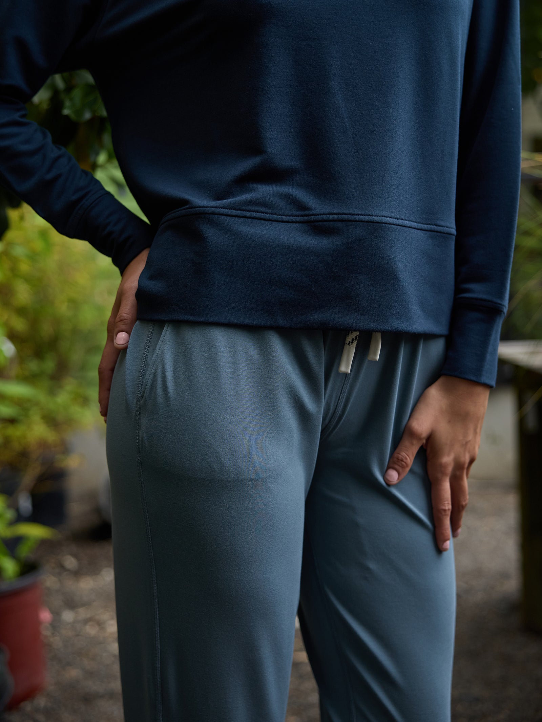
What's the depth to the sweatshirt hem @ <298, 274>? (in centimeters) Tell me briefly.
It's 102.8 centimeters away.
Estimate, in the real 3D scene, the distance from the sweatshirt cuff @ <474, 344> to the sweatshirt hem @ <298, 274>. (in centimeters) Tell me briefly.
roughly 21.7 centimeters
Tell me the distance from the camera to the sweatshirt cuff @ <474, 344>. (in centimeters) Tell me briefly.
110.7 centimeters.
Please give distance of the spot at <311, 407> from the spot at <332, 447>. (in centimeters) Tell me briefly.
It comes to 7.7 centimeters.
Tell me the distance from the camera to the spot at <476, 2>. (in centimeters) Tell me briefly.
About 113.4 centimeters from the camera.
